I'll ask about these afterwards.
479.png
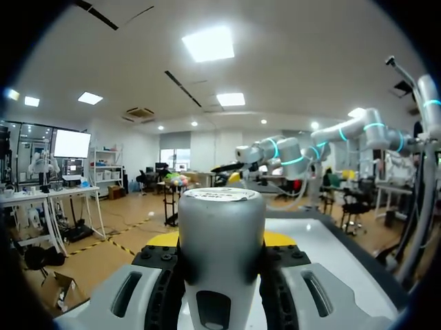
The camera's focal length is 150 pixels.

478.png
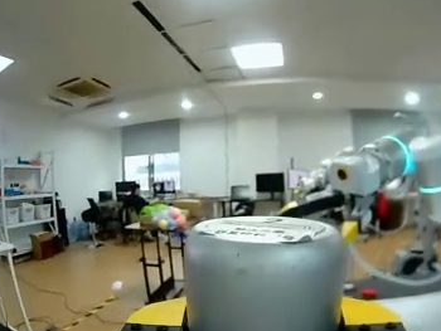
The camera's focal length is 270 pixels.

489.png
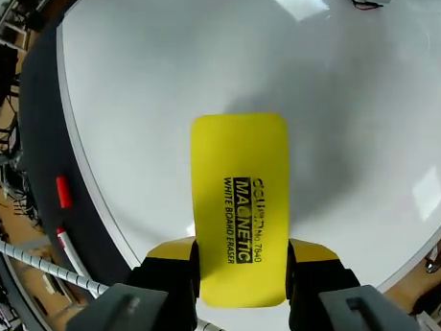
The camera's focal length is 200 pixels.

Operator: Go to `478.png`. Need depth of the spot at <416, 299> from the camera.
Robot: The camera is 0.46 metres from the spot at <416, 299>.
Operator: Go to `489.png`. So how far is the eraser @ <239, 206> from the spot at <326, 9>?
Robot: They're about 0.19 metres apart.
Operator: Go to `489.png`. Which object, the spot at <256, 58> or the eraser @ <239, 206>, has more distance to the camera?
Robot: I'd go with the spot at <256, 58>.
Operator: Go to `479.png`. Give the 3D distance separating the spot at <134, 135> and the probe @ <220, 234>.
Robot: roughly 5.78 metres
